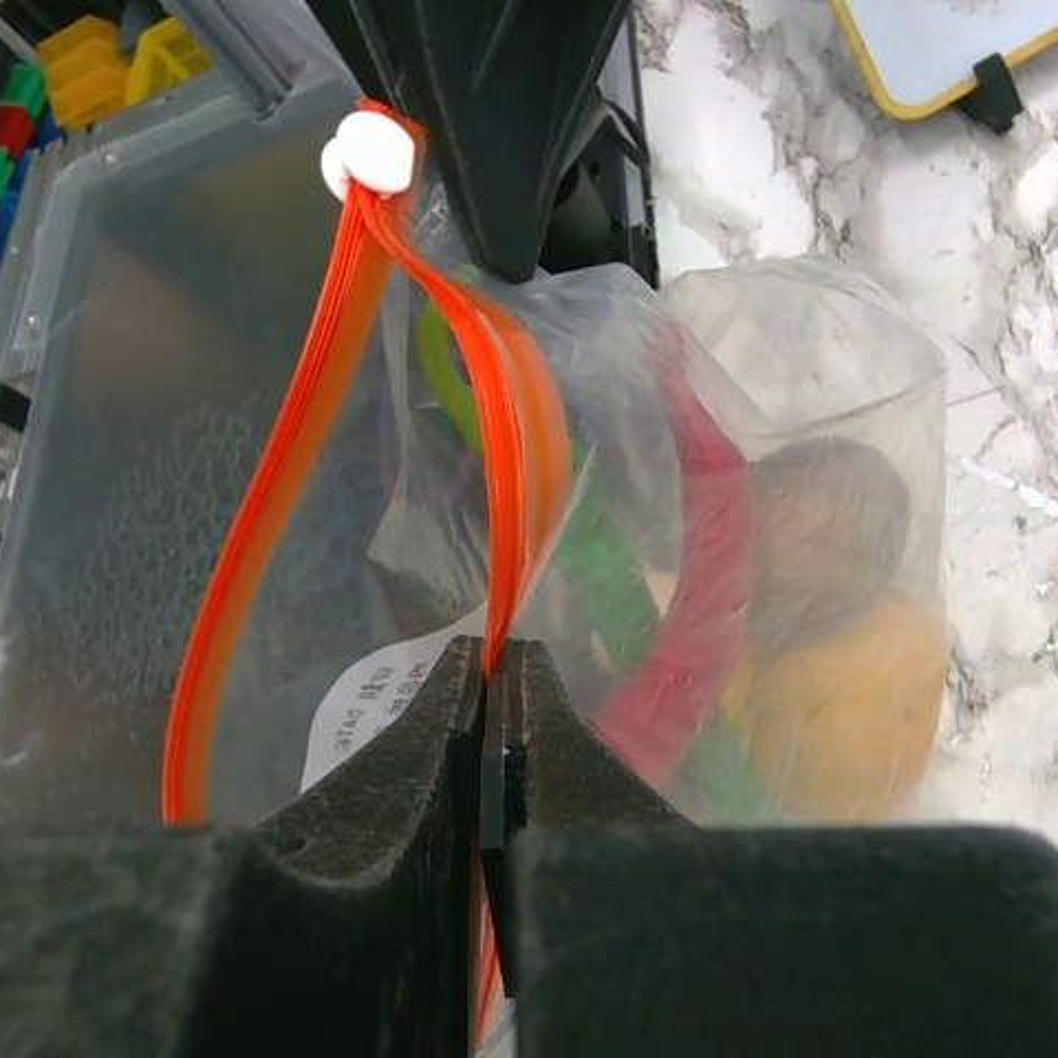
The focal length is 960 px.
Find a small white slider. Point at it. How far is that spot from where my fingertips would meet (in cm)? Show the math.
Where the fingertips would meet: pixel (498, 653), depth ≈ 14.9 cm
Small white slider: pixel (369, 155), depth ≈ 17.1 cm
Forward = object depth − fingertip depth = 17.1 − 14.9 = 2.2 cm
Right of the fingertips ≈ -2.4 cm
Down from the fingertips ≈ -8.7 cm
Straight-line distance = √(forward² + right² + down²) = √(2.2² + (-2.4)² + (-8.7)²) = 9.3 cm
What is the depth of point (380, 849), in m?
0.07
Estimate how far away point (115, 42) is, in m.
2.16
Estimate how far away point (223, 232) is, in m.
0.72
